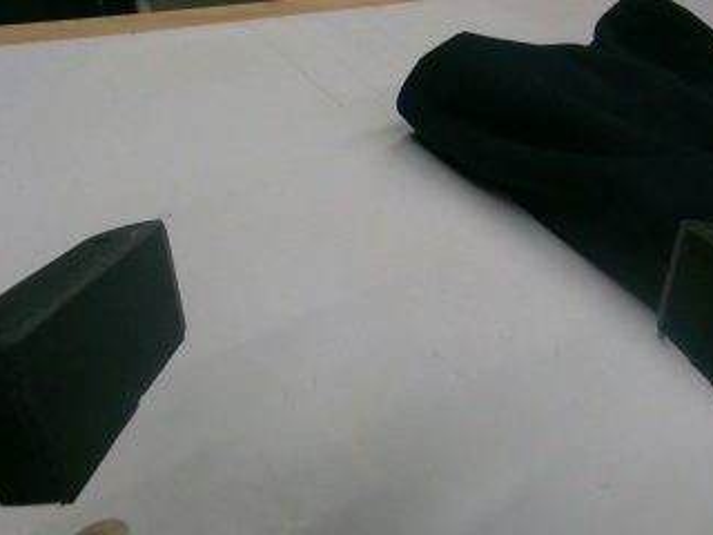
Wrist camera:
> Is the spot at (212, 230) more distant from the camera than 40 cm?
no
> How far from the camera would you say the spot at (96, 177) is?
Roughly 22.6 cm.
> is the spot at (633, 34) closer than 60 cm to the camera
yes
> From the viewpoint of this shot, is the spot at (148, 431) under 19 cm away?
yes
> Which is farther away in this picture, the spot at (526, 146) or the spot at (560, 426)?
The spot at (526, 146), I'd say.
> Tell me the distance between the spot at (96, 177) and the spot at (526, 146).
Best guess: 19.5 cm.
